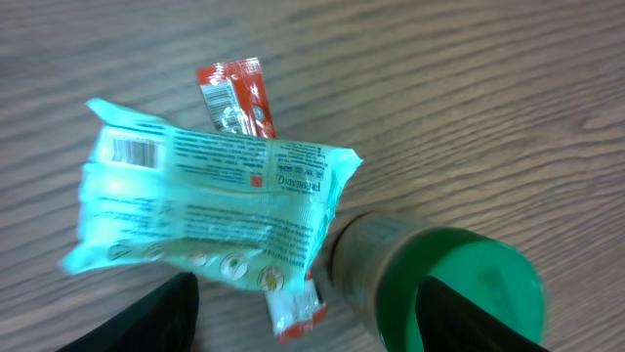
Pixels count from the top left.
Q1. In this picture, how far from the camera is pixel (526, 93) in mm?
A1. 230mm

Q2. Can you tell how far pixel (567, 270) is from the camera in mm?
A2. 246mm

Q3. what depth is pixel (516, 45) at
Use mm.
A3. 226mm

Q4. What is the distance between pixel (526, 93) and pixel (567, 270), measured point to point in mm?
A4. 142mm

